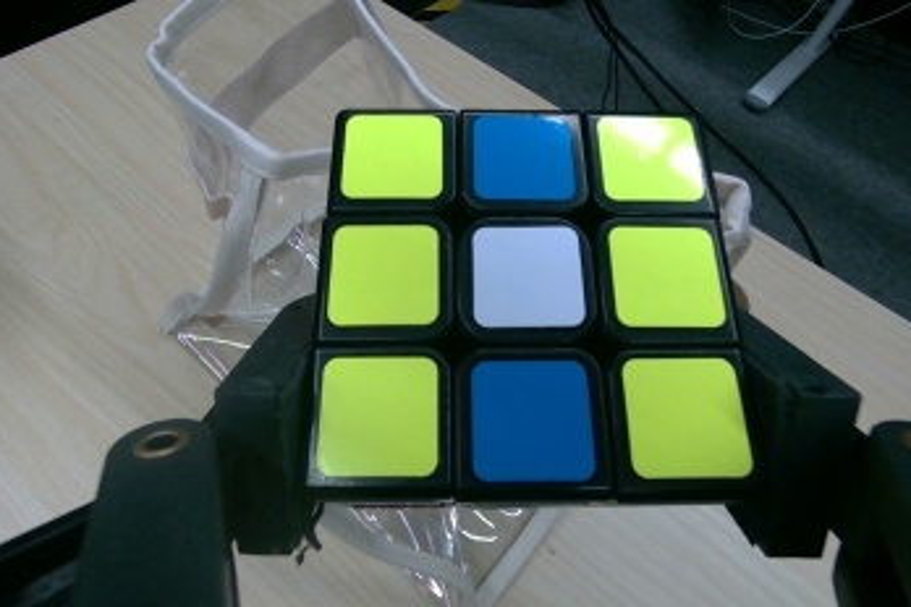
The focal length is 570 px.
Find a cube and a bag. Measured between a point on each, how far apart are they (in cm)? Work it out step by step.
Cube: pixel (530, 294), depth: about 8.0 cm
Bag: pixel (265, 176), depth: about 19.8 cm
Gap across the image: about 8.7 cm
Depth gap = 19.8 - 8.0 = 11.8 cm
Straight-line distance = sqrt(gap across the image^2 + depth gap^2) = sqrt(8.7^2 + 11.8^2) = 14.7 cm
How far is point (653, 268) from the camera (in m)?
0.082
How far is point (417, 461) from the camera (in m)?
0.071
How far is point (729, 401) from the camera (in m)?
0.075
